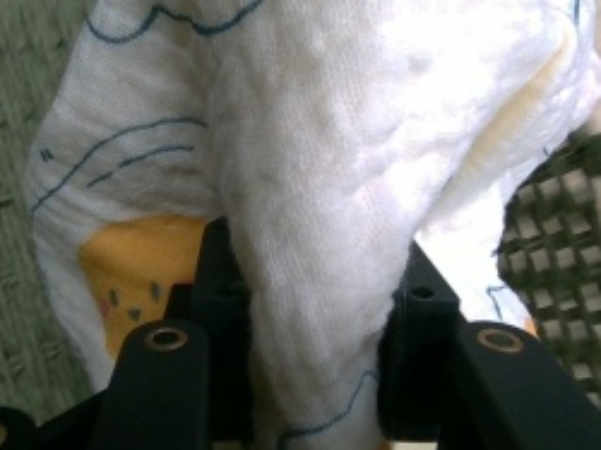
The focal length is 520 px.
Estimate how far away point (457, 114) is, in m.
0.079
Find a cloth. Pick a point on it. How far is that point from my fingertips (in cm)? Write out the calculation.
Where the fingertips would meet: at (299, 258), depth ≈ 11.4 cm
Cloth: at (328, 85), depth ≈ 7.3 cm
Ahead = object depth - fingertip depth = 7.3 - 11.4 = -4.1 cm
Right of the fingertips ≈ 0.1 cm
Down from the fingertips ≈ -2.7 cm
Distance = sqrt(ahead^2 + right^2 + down^2) = sqrt((-4.1)^2 + 0.1^2 + (-2.7)^2) = 4.9 cm
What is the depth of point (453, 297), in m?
0.076
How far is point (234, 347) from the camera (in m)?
0.079
